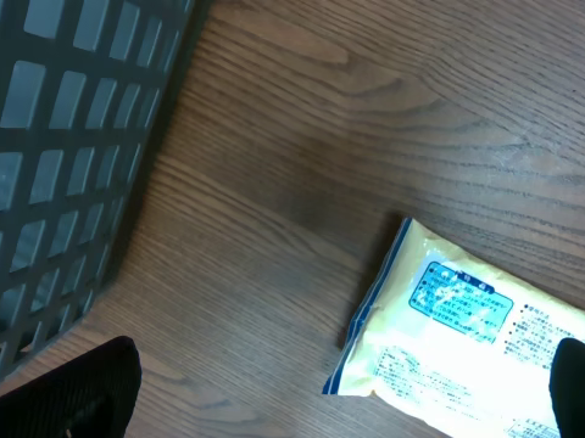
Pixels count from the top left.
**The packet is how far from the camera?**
263 millimetres

